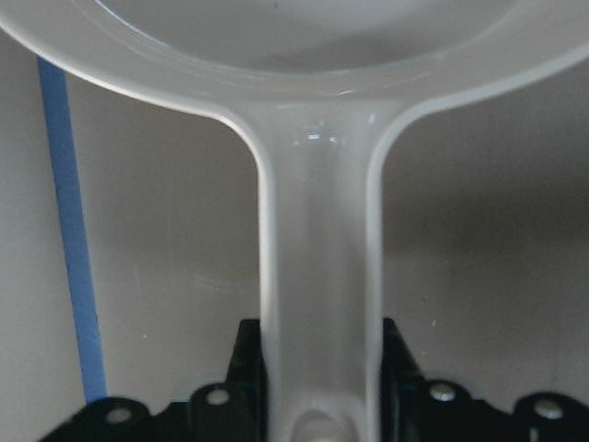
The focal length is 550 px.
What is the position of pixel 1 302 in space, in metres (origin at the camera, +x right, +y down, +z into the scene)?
(-0.119, 0.033, 0.221)

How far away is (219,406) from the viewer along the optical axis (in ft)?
0.35

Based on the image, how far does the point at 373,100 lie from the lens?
0.14 metres

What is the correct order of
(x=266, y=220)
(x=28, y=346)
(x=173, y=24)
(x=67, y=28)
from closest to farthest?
(x=266, y=220) → (x=67, y=28) → (x=173, y=24) → (x=28, y=346)

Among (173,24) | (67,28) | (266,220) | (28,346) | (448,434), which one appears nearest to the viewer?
(448,434)

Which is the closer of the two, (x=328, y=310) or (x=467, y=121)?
(x=328, y=310)

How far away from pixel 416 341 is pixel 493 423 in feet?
0.39

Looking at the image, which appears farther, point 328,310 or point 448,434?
point 328,310

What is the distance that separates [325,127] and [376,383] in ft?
0.22

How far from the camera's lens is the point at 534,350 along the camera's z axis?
22.0 centimetres

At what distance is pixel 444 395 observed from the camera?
11.1cm

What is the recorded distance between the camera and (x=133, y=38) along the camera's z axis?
0.605 feet

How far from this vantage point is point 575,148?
201mm

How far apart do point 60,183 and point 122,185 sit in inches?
0.96

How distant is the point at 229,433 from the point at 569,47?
12.6 cm

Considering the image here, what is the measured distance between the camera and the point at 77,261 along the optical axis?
8.49 inches

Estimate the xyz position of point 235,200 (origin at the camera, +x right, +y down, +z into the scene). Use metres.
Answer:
(-0.022, -0.008, 0.208)

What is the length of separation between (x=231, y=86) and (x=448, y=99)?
71 mm

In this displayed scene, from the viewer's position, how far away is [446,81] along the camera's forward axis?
158 millimetres

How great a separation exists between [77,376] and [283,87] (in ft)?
0.48

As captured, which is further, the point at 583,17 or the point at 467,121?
the point at 467,121

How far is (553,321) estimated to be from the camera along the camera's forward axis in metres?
0.22

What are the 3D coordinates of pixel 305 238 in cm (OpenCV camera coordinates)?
(0.3, 0.4, 14.0)
